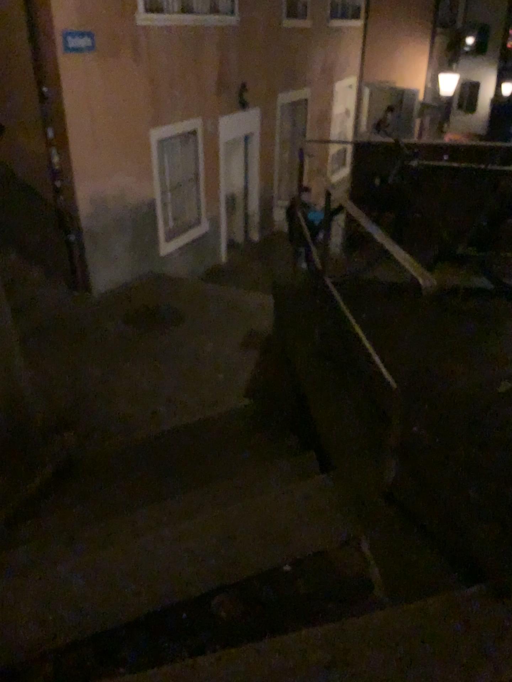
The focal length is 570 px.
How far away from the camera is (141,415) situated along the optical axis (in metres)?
4.77

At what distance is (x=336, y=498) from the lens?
7.14 ft

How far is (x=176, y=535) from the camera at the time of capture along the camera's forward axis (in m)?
2.06

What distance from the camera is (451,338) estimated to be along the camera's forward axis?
321 cm

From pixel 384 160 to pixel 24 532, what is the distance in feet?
9.65

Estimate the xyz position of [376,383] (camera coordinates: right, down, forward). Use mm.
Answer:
(588, 244, 2771)

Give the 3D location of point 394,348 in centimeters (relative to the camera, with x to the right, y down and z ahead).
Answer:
(76, 8, 312)

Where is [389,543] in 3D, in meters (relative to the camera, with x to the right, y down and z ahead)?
(0.46, 0.71, 1.94)

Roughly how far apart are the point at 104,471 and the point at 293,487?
4.72 ft

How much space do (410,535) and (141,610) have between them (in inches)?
36.3

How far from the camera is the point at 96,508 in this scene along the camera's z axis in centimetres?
252

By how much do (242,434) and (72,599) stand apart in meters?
1.93

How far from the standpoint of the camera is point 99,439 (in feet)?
14.1

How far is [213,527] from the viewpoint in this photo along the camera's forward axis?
6.70ft

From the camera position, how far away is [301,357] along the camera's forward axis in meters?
3.08

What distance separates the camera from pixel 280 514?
207cm
